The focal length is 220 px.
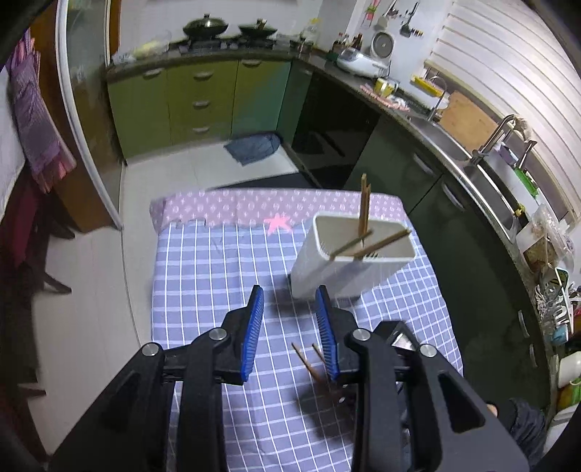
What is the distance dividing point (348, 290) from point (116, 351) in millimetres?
1103

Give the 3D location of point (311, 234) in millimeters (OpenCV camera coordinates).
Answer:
(27, -5, 263)

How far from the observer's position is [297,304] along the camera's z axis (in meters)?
0.360

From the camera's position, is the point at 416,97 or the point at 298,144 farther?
the point at 298,144

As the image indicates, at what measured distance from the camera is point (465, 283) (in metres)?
0.701

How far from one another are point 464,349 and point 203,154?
209.9 cm

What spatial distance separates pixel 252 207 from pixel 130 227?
3.611ft

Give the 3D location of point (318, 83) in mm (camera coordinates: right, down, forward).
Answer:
(186, -947, 1126)

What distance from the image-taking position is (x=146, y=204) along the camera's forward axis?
4.009 feet

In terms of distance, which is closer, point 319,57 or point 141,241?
point 141,241

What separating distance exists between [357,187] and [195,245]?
1019 mm

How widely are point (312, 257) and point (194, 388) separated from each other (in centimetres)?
21.4

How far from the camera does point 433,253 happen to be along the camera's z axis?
83.5 centimetres

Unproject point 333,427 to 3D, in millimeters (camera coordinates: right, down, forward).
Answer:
(72, 297, 252)

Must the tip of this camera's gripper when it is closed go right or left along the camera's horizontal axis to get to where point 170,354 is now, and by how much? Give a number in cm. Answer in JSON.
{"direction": "left", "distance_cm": 4.6}

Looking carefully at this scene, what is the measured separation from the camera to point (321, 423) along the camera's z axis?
25.4cm

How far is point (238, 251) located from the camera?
0.391m

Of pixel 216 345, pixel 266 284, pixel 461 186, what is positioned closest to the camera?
pixel 216 345

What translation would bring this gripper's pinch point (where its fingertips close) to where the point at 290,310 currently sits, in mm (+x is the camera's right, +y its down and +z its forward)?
(4, 84, 221)

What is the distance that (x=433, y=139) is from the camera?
31.11 inches

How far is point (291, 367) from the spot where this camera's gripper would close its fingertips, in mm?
235

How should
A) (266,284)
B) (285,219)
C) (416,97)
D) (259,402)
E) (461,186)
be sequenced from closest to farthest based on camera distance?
(259,402), (266,284), (285,219), (461,186), (416,97)

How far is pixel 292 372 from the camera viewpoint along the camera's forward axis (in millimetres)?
296

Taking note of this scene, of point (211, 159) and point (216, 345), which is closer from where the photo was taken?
point (216, 345)

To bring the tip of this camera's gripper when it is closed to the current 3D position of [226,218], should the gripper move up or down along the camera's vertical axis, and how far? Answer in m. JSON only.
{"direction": "up", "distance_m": 0.073}

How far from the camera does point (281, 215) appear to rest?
45.6cm

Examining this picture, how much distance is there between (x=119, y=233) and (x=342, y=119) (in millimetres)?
1457
